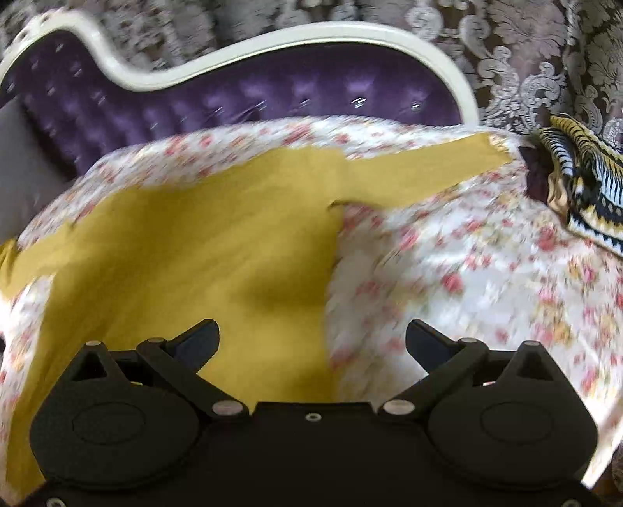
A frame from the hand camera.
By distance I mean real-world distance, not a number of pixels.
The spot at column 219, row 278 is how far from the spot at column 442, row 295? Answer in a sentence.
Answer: The actual distance between the spot at column 442, row 295 and the spot at column 219, row 278 is close to 20.8 cm.
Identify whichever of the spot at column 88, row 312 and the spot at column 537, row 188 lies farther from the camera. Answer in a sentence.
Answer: Of the spot at column 88, row 312 and the spot at column 537, row 188, the more distant from the viewpoint is the spot at column 537, row 188.
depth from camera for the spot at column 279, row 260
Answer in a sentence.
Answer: Seen from the camera, the spot at column 279, row 260 lies at a depth of 27.2 cm.
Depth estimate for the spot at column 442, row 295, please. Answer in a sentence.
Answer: The z-distance from the camera to the spot at column 442, row 295 is 24.1 cm.
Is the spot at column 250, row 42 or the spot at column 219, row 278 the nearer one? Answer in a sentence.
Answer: Looking at the spot at column 250, row 42 and the spot at column 219, row 278, what sits nearer the lens is the spot at column 219, row 278.
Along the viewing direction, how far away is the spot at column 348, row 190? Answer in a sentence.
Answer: Seen from the camera, the spot at column 348, row 190 lies at a depth of 34.4 cm.
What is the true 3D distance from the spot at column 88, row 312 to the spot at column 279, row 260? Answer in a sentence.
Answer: The distance separating the spot at column 88, row 312 and the spot at column 279, row 260 is roughly 23.7 cm.
